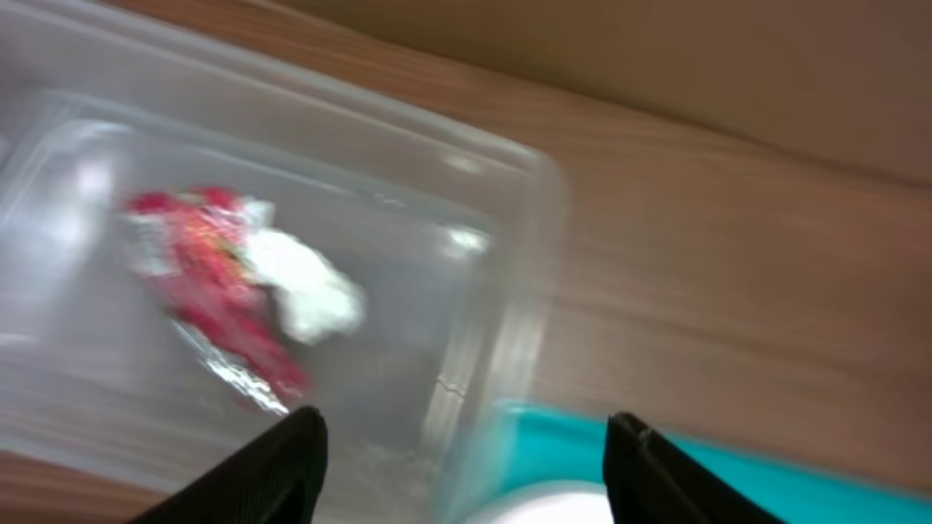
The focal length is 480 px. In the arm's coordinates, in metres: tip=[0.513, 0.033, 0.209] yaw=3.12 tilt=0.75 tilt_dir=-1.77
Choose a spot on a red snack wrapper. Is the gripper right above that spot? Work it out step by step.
Red snack wrapper: at (192, 224)
Spot straight below the gripper: (409, 409)
Error right in the picture ≈ -0.126 m
Error up in the picture ≈ 0.098 m
Picture right, in the arm's axes = (cos(yaw), sin(yaw)) = (cos(3.12), sin(3.12)) = (-1.000, 0.022)
Picture up, in the arm's axes = (-sin(yaw), cos(yaw)) = (-0.022, -1.000)
Move = error right * picture right + error up * picture up = -0.126 * (-1.000, 0.022) + 0.098 * (-0.022, -1.000) = (0.124, -0.101) m
Target = tip + move = (0.513, 0.033) + (0.124, -0.101) = (0.637, -0.068) m
Length of the move = sqrt(0.124^2 + (-0.101)^2) = 0.160 m
Lined up (within 0.02 m)? 0.160 >= 0.02, so no
